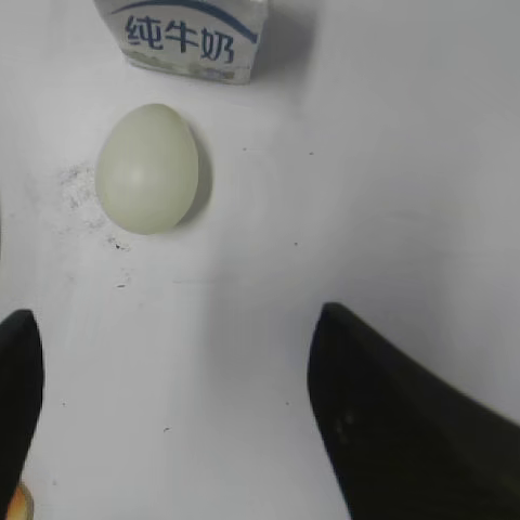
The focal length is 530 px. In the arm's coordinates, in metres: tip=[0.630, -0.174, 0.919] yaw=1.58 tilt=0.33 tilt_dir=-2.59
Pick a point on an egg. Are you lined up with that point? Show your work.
Egg: pixel (146, 166)
Where the gripper would land: (221, 254)
Offset right in the image ≈ -0.030 m
Offset up in the image ≈ 0.041 m
Image right, in the arm's axes = (cos(yaw), sin(yaw)) = (cos(1.58), sin(1.58)) = (-0.009, 1.000)
Image up, in the arm's axes = (-sin(yaw), cos(yaw)) = (-1.000, -0.009)
Move = offset right · image right + offset up · image up = -0.030 · (-0.009, 1.000) + 0.041 · (-1.000, -0.009) = (-0.041, -0.030) m
Target = tip + move = (0.630, -0.174) + (-0.041, -0.030) = (0.589, -0.204) m
Length of the move = √((-0.041)² + (-0.030)²) = 0.051 m
Lined up (within 0.02 m)? 0.051 ≥ 0.02, so no
